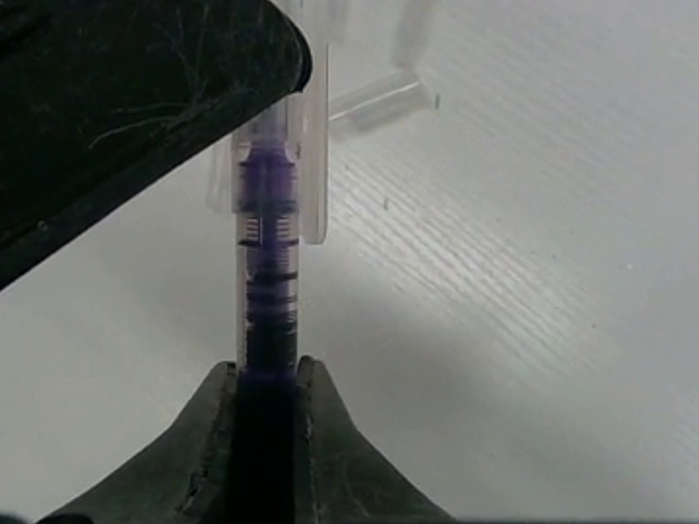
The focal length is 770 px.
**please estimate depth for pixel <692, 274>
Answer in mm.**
255 millimeters

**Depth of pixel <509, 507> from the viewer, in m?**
0.256 meters

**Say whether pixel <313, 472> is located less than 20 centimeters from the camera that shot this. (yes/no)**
yes

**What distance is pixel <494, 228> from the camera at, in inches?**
10.8 inches

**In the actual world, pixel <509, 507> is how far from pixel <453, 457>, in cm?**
2.4 centimeters

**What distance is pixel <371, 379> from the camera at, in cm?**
27.7 centimeters

